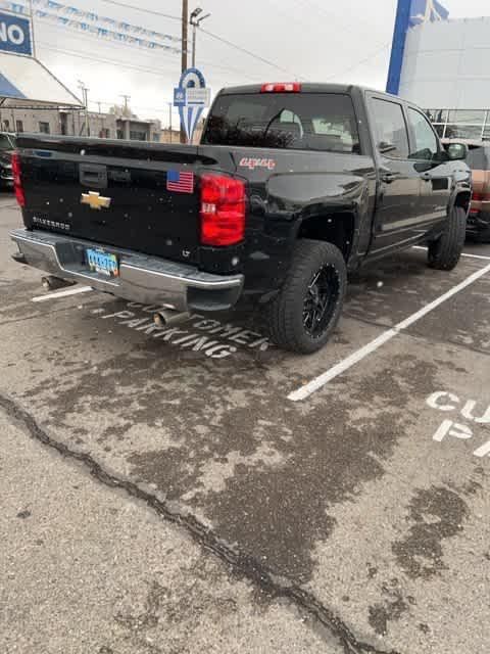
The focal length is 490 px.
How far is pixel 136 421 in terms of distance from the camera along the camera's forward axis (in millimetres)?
2840

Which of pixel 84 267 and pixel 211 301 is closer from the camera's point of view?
pixel 211 301

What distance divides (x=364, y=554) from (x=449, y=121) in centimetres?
2302

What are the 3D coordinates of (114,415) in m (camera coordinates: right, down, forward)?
(-0.77, 0.52, 2.89)

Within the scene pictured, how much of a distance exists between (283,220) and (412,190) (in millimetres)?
2400

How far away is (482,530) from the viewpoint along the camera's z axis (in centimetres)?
216

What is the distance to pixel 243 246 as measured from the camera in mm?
2900

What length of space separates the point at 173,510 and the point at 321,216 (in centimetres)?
227

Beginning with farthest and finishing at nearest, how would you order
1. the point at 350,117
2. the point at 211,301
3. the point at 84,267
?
1. the point at 350,117
2. the point at 84,267
3. the point at 211,301

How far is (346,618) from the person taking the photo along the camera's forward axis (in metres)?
1.72

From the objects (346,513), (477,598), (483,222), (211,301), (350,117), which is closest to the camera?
(477,598)

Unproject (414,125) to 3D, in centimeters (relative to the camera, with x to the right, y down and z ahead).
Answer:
(175, -208, 505)

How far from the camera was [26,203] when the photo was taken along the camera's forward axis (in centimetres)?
380

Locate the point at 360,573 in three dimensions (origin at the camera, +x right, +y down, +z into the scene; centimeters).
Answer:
(45, 96, 190)

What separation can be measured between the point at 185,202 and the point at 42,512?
5.69 feet

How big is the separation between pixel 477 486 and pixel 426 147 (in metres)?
4.04

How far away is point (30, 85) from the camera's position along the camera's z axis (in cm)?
1675

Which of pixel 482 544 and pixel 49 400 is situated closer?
pixel 482 544

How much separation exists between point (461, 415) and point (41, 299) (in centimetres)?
387

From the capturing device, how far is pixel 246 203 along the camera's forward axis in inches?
110

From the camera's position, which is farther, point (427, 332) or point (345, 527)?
point (427, 332)

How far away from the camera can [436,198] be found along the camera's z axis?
555 centimetres

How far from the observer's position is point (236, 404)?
3.11 metres
